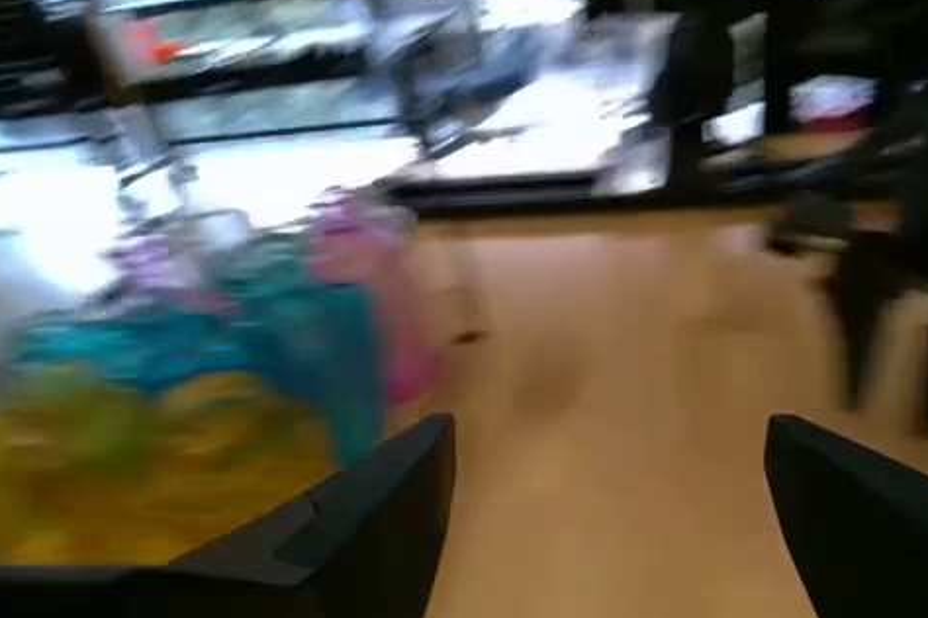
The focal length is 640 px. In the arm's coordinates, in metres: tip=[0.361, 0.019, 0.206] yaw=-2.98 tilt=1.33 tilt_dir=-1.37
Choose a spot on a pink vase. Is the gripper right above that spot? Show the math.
Pink vase: at (355, 245)
Where the gripper would land: below the picture
Offset right in the picture: about -0.127 m
Offset up in the picture: about 0.232 m
Picture right, in the arm's axes = (cos(yaw), sin(yaw)) = (cos(-2.98), sin(-2.98)) = (-0.987, -0.161)
Picture up, in the arm's axes = (-sin(yaw), cos(yaw)) = (0.161, -0.987)
Move = offset right * picture right + offset up * picture up = -0.127 * (-0.987, -0.161) + 0.232 * (0.161, -0.987) = (0.163, -0.209) m
New position = tip + move = (0.361, 0.019) + (0.163, -0.209) = (0.524, -0.190) m
Distance to move = sqrt(0.163^2 + (-0.209)^2) = 0.265 m
Lined up (within 0.02 m)? 0.265 >= 0.02, so no
